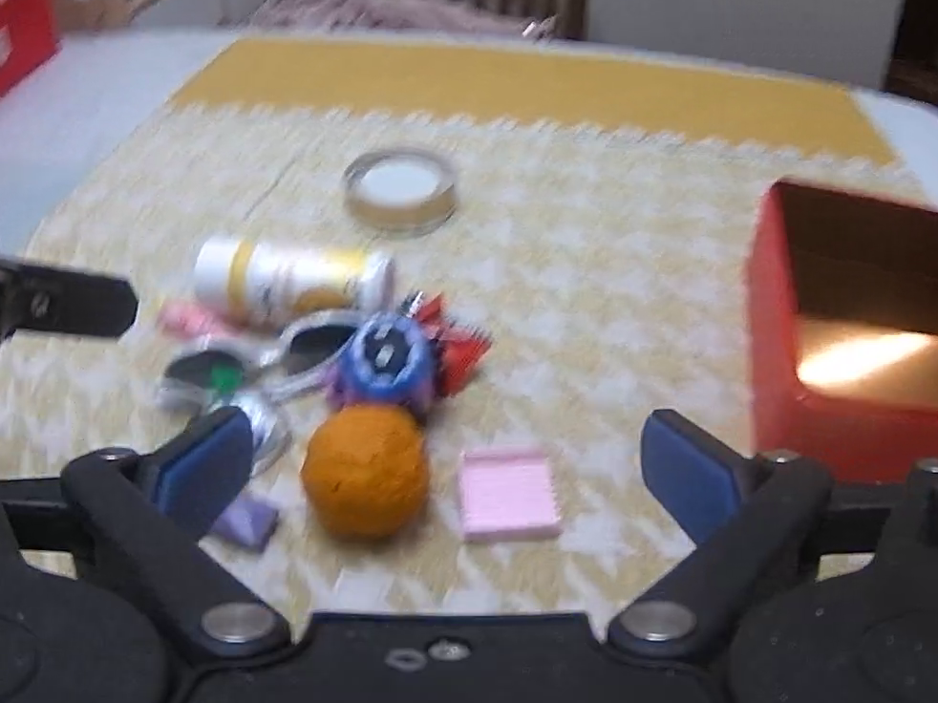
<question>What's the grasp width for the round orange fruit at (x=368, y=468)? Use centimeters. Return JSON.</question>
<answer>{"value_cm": 5.0}</answer>
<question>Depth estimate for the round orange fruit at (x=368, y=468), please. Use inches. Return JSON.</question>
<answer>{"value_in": 10.3}</answer>
